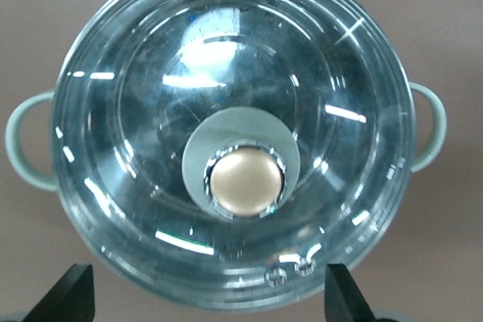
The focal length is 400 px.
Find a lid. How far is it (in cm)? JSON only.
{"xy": [233, 108], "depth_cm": 23.0}
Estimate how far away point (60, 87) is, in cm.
25.0
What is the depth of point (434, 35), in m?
0.392
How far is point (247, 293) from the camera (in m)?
0.289
